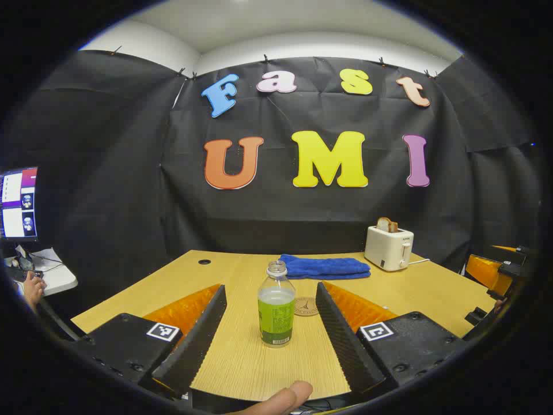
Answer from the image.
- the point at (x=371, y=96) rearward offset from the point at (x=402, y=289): 34 centimetres
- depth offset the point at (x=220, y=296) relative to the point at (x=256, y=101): -70 centimetres
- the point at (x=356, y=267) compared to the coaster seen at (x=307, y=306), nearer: The coaster seen at (x=307, y=306)
